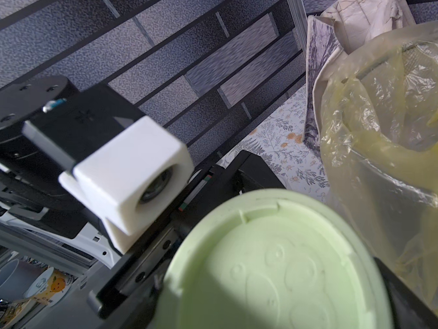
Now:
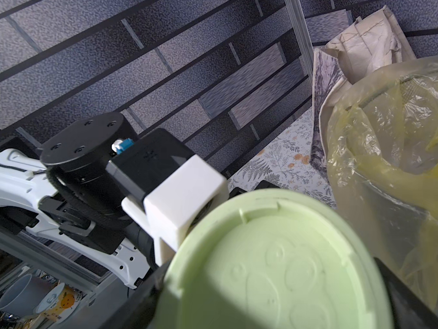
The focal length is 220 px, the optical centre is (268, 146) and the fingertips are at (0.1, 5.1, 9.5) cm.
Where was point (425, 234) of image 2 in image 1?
[429, 218]
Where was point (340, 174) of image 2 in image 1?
[334, 153]
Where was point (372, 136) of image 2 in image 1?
[370, 110]
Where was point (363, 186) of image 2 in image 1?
[361, 166]
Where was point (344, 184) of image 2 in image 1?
[338, 163]
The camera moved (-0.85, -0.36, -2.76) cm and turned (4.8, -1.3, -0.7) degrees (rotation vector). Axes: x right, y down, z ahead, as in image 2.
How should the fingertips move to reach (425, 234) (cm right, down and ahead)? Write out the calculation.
In image 1: (429, 218)
Lens distortion: small
Without the rotation = (429, 218) rotated by (-4.8, 1.3, 0.7) degrees = (441, 243)
Parallax in x = 441 - 425 = 16 px
Pixels from centre = 441 - 268 = 173 px
Depth = (focal length * move right - pixels from centre * move ahead) / parallax = (220 * (-0.85) - 173 * (-2.76)) / 16 = (-187 - (-477.48)) / 16 = 290.48 / 16 = 18.2 cm
Right of the camera ≈ 13.0 cm
Down from the camera ≈ 6.8 cm
From the fingertips = (right, down, depth) - fingertips = (13.0, 6.8, 18.2) - (0.1, 5.1, 9.5) = (12.9, 1.7, 8.7) cm
Between the fingers? no
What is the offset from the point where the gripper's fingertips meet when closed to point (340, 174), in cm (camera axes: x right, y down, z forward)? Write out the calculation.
In image 1: (334, 153)
Lens distortion: small
Without the rotation = (334, 153) rotated by (-4.8, 1.3, 0.7) degrees = (340, 173)
Parallax in y = 173 - 174 = -1 px, too small to triangulate
Depth by eye ≈ 22.9 cm
Right of the camera = (x - centre x) * depth / focal length = (340 - 268) * 22.9 / 220 = 7.5 cm
Down from the camera = (y - centre y) * depth / focal length = (174 - 146) * 22.9 / 220 = 2.9 cm
From the fingertips = (right, down, depth) - fingertips = (7.5, 2.9, 22.9) - (0.1, 5.1, 9.5) = (7.4, -2.2, 13.4) cm
Between the fingers? no
